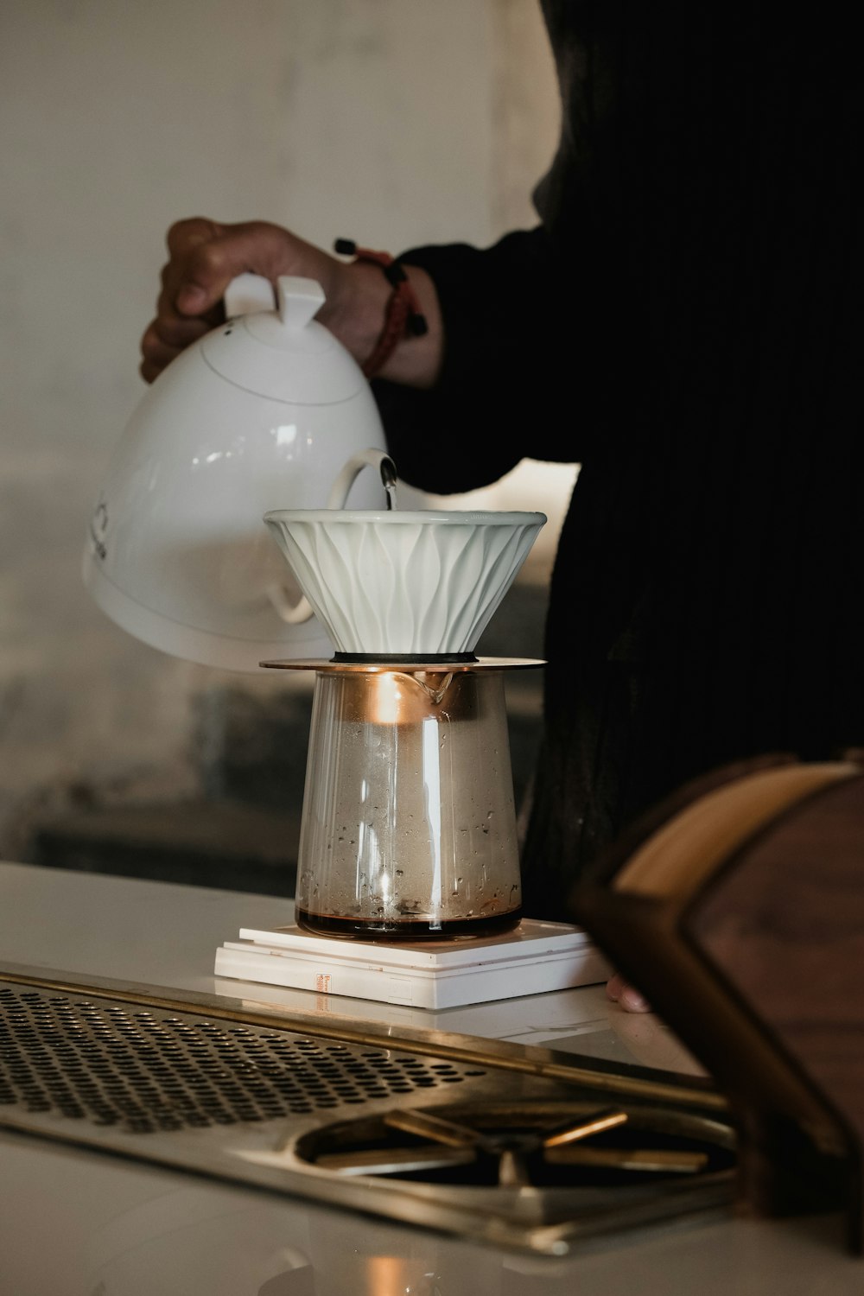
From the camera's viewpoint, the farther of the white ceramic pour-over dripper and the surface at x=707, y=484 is the surface at x=707, y=484.
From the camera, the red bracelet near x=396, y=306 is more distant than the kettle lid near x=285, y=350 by 0.238 m.
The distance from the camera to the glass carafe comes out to 0.952 m.
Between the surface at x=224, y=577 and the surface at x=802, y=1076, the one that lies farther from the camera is the surface at x=224, y=577.
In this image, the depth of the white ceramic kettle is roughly 1.069 m.
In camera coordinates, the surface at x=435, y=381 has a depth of 1.395 m.
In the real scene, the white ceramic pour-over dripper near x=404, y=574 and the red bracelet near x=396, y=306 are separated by 0.409 m, point to point.
